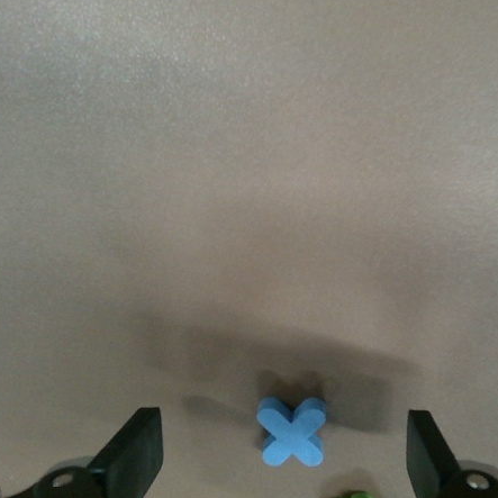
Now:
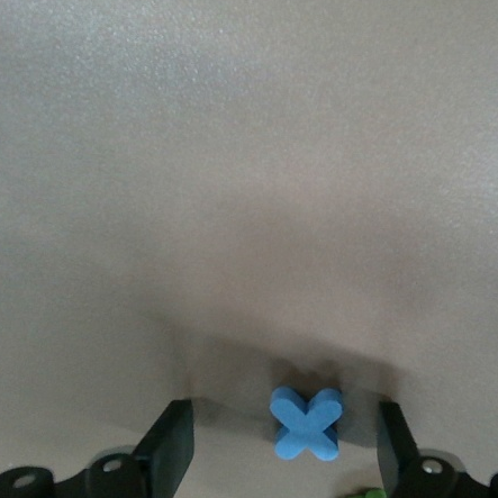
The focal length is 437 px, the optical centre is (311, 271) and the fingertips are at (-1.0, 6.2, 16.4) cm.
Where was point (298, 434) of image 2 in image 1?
[284, 441]
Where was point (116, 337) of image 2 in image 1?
[108, 338]
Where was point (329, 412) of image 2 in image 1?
[313, 420]
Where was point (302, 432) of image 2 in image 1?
[288, 439]
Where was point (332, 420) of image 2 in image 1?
[316, 428]
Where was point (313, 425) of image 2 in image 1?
[298, 433]
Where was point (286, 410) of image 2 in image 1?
[272, 419]
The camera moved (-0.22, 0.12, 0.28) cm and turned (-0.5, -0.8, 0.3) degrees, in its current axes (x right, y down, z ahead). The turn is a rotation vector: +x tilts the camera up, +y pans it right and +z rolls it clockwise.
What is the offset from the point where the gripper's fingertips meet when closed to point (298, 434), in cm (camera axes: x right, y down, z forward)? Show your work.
In image 1: (284, 441)
Lens distortion: small
Without the rotation = (284, 441) rotated by (0.5, 0.8, -0.3) degrees = (291, 437)
Disparity in x = 291 - 298 = -7 px, too small to triangulate
Depth by eye ≈ 14.7 cm
Right of the camera = (x - centre x) × depth / focal length = (298 - 311) × 14.7 / 437 = -0.4 cm
Down from the camera = (y - centre y) × depth / focal length = (434 - 271) × 14.7 / 437 = 5.5 cm
Offset = (right, down, depth) - fingertips = (-0.4, 5.5, 14.7) - (-1.0, 6.2, 16.4) = (0.6, -0.7, -1.7) cm
Between the fingers? yes
